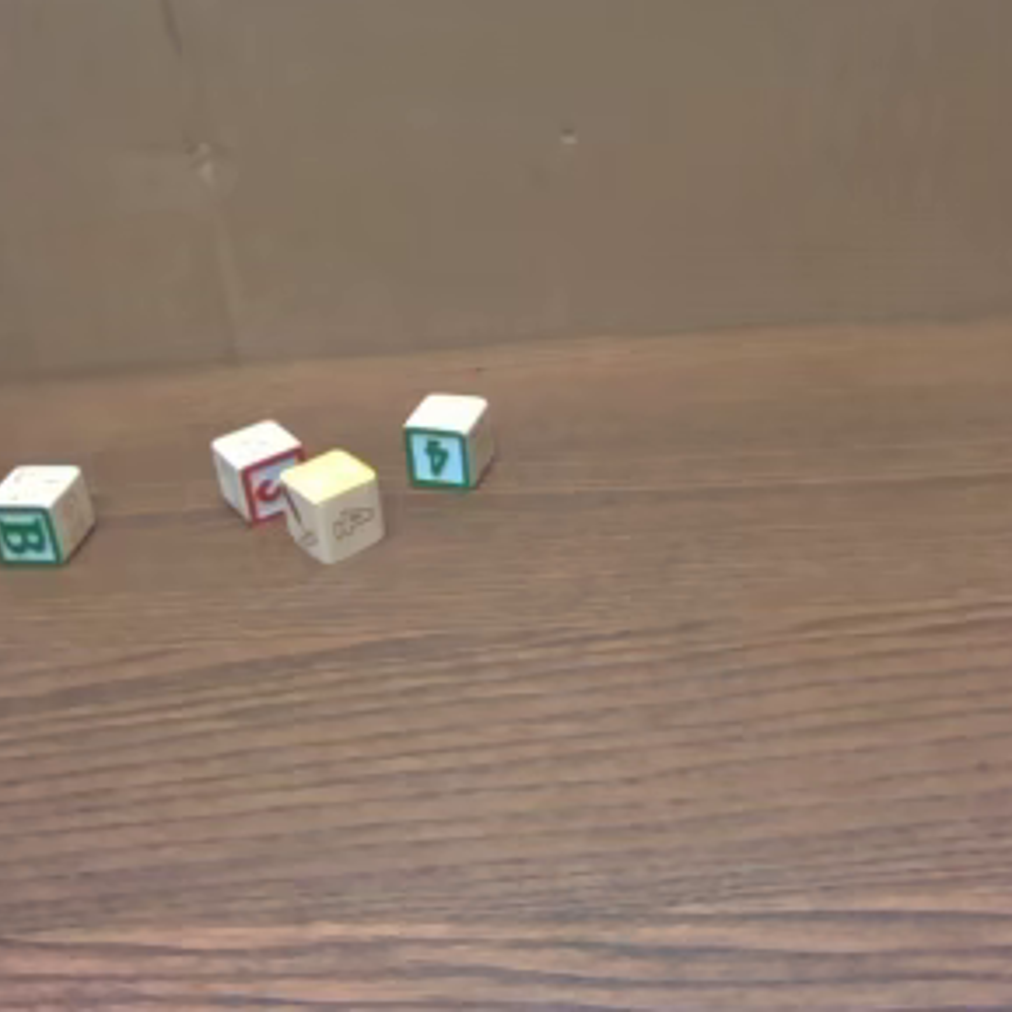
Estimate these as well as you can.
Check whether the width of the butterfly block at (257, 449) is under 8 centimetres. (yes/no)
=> yes
